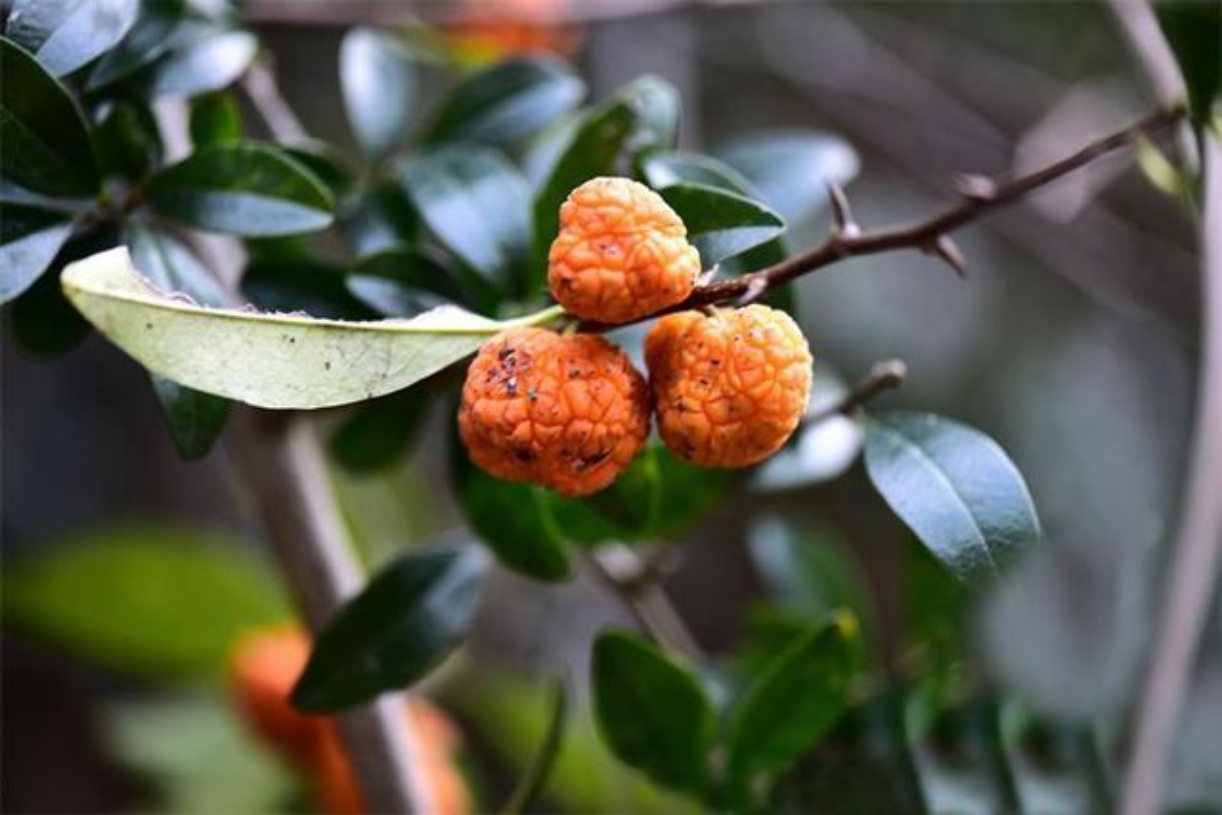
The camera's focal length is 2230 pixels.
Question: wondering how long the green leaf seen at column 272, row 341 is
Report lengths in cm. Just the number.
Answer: 6.2

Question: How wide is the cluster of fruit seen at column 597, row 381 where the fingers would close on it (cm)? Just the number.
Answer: 4.3

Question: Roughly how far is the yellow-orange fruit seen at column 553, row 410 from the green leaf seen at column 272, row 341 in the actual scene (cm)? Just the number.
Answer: 3.7

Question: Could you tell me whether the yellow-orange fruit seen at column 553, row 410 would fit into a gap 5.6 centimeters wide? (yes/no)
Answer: Yes

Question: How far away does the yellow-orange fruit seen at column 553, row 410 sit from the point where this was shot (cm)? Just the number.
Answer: 28.3

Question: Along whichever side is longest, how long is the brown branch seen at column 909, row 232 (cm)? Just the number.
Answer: 8.8

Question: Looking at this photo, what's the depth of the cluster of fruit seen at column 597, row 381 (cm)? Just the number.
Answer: 28.7

